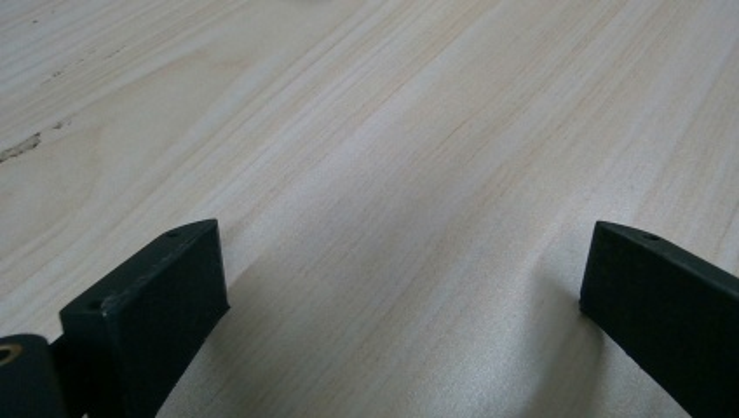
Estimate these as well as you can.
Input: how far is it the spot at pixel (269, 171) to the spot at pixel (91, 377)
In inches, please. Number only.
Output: 2.8
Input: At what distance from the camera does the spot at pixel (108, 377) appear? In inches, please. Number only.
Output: 2.2
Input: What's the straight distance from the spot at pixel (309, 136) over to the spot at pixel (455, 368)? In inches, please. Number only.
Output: 3.2
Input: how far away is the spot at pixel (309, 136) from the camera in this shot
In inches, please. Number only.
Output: 4.8
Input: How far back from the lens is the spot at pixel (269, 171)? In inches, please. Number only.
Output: 4.6
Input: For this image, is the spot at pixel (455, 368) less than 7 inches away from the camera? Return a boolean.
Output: True
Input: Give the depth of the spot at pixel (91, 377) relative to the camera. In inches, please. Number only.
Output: 2.1
